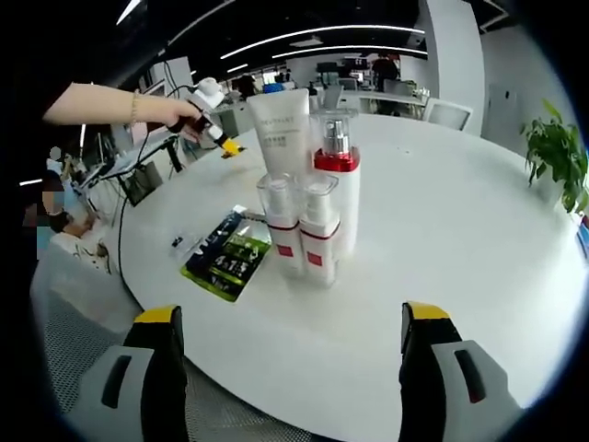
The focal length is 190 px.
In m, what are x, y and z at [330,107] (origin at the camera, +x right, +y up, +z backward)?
(0.421, 1.238, -1.812)

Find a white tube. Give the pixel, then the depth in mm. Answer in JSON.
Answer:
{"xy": [281, 124], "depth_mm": 161}

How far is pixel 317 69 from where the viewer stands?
13.180 ft

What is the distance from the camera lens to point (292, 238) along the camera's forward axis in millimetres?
174

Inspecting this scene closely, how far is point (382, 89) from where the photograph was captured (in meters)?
2.626

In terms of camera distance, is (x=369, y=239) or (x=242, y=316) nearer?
(x=242, y=316)

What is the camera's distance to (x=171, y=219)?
0.371 m

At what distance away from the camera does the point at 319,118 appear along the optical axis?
146mm

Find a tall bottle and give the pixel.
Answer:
(340,191)

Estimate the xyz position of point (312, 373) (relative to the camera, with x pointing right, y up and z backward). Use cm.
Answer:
(1.9, -13.6, -13.5)

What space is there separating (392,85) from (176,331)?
3.893 metres

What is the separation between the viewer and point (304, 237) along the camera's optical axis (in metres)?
0.167

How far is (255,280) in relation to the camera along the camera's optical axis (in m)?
0.226

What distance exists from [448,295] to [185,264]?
1.175ft

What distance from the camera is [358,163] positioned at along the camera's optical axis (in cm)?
15.7

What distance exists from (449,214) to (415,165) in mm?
190

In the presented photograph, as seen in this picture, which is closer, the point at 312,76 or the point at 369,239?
the point at 369,239

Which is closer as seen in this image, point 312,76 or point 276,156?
point 276,156

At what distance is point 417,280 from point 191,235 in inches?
13.86

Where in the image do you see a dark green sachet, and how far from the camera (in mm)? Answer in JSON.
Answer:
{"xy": [225, 260], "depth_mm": 255}
